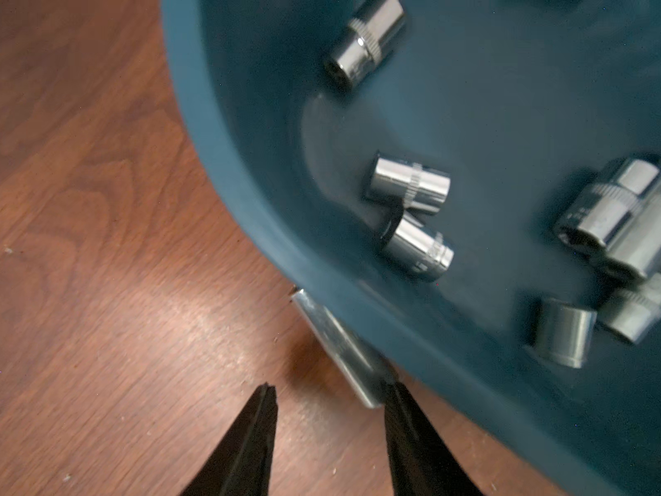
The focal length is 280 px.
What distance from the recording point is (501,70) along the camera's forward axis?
101 mm

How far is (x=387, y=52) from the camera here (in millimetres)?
96

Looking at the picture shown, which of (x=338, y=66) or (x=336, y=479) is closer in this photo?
(x=338, y=66)

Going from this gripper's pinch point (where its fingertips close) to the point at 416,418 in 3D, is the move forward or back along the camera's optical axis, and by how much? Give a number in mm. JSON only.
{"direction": "back", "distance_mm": 19}

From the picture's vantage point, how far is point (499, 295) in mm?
108

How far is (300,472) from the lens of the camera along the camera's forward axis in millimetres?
114

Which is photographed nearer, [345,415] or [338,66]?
[338,66]

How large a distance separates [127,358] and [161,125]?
83 millimetres

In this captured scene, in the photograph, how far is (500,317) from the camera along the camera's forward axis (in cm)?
10.8

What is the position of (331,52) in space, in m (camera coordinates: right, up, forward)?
(0.001, 0.061, 0.092)

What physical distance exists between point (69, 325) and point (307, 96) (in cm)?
11.9

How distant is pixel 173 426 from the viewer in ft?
0.37

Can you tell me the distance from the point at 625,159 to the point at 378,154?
8.8 centimetres

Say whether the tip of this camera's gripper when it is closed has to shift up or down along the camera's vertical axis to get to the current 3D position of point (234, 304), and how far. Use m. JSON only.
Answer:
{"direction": "up", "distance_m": 0.030}

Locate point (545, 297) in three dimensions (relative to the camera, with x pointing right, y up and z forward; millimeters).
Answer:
(84, -18, 107)

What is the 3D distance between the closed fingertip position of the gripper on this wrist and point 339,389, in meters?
0.02

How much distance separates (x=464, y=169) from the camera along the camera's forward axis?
103 mm

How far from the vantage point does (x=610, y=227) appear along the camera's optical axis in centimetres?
9.3

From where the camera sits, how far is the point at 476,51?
10.0 cm

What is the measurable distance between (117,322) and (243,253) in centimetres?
5.4

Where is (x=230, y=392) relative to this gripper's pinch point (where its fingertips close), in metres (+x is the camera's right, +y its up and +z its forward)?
(-0.042, -0.003, 0.015)

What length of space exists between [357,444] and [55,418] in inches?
4.65

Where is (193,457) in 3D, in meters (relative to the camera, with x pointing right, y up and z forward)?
(-0.055, -0.078, 0.113)

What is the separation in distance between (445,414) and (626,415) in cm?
7.6
